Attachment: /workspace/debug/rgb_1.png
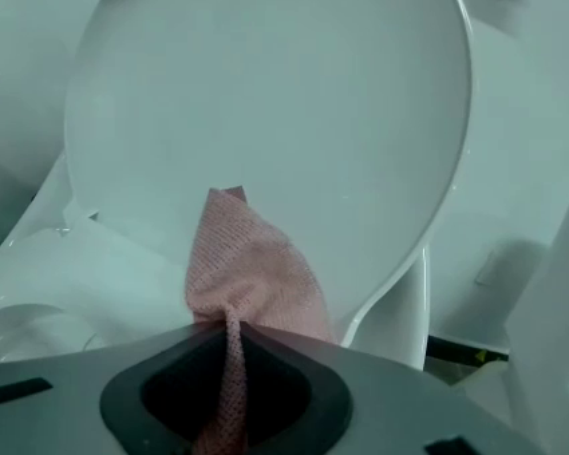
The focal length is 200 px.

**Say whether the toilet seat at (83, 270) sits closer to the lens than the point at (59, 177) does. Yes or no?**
yes

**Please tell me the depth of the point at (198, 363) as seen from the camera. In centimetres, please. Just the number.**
7.0

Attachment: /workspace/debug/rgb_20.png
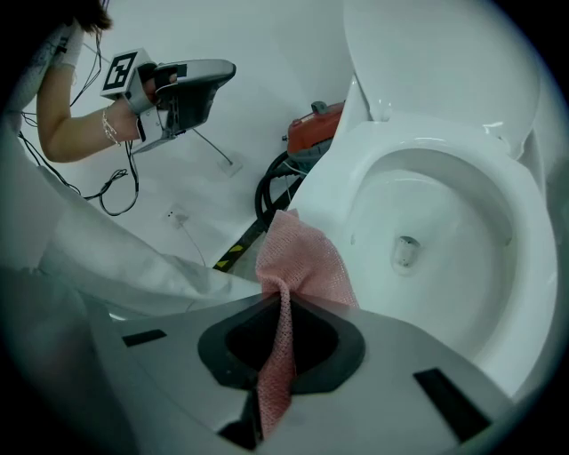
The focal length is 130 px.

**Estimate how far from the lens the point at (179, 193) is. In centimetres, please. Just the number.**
45.4

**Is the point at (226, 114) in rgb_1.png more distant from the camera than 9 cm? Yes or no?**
yes

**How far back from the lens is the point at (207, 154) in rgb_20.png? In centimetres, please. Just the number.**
46.5

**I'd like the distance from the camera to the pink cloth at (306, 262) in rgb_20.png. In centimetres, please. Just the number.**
11.7

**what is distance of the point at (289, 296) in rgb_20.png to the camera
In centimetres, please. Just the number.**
9.9

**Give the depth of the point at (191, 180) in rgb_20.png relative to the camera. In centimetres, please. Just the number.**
46.6

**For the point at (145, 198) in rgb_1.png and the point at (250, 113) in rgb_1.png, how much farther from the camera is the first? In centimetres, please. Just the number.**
3.1

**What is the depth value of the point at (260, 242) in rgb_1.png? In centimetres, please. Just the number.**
11.8

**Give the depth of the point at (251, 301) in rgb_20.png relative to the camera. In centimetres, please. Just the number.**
8.8

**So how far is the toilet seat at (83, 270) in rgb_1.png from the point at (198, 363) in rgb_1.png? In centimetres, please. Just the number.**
14.0

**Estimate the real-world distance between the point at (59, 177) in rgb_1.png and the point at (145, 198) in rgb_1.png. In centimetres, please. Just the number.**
15.4

